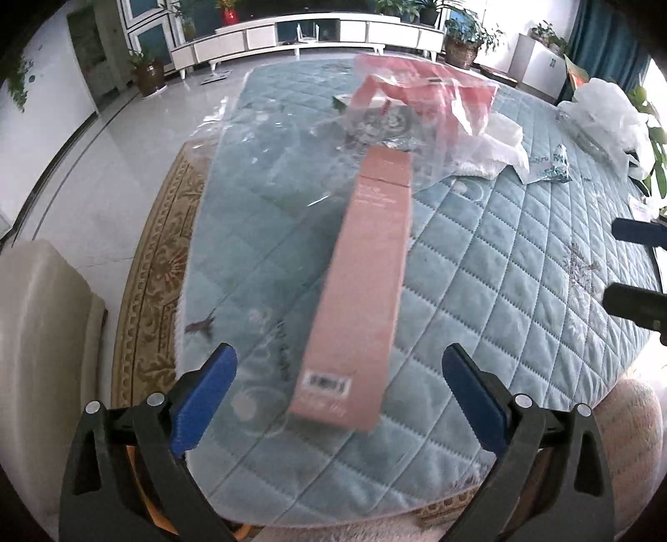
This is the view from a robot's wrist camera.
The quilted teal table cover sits 18 cm from the camera.
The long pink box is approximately 4 cm in width.
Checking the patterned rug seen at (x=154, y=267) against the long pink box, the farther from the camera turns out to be the patterned rug.
